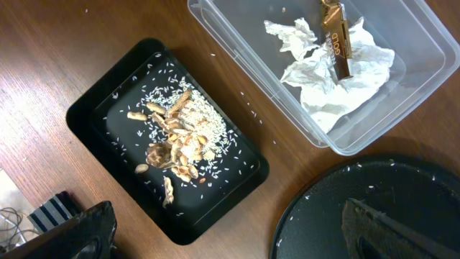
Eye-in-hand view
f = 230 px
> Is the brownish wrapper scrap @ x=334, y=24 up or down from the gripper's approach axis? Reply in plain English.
In the end effector's frame, the vertical direction toward the brownish wrapper scrap @ x=334, y=24 is up.
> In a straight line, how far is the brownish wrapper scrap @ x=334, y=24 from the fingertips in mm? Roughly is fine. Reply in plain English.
The Euclidean distance from the gripper fingertips to the brownish wrapper scrap @ x=334, y=24 is 336 mm.
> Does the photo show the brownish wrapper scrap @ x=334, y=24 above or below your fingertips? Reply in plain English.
In the photo, the brownish wrapper scrap @ x=334, y=24 is above the fingertips.
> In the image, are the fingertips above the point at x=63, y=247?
Yes.
